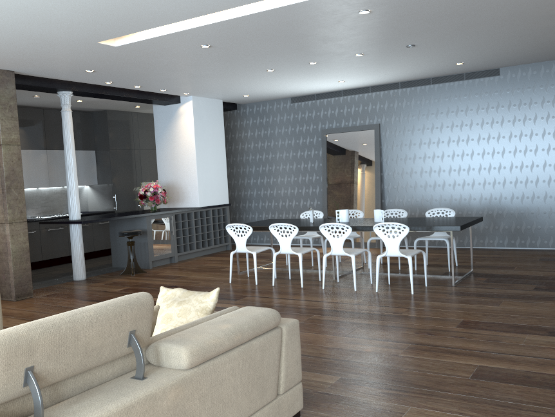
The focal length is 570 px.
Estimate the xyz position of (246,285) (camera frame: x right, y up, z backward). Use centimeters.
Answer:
(-42, -103, -763)

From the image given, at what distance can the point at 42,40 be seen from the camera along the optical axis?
6018 mm

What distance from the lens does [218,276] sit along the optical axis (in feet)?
27.6

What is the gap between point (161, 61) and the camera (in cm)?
742

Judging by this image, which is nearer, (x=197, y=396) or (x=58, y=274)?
(x=197, y=396)

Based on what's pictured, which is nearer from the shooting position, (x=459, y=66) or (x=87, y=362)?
(x=87, y=362)

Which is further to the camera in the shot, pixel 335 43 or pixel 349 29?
pixel 335 43

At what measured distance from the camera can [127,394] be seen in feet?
7.50

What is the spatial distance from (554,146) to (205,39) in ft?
19.5

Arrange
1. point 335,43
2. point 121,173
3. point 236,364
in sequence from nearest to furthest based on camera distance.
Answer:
point 236,364
point 335,43
point 121,173

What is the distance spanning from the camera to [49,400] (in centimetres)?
221

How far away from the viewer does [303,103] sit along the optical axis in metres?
11.4

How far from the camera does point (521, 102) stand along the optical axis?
9312mm

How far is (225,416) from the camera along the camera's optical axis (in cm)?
272

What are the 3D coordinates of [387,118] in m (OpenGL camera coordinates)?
(2.03, 1.65, -10.51)

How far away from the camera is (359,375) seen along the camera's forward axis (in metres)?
4.01

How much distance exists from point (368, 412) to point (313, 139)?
27.5 feet

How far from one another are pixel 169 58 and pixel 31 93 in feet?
10.7

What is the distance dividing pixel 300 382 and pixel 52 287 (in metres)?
5.99

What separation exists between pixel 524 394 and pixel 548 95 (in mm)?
6885

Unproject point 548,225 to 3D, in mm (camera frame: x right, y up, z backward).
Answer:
(4379, -281, -9238)

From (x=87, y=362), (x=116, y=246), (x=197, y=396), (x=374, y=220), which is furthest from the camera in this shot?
(x=116, y=246)

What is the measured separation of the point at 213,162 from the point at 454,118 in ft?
14.7
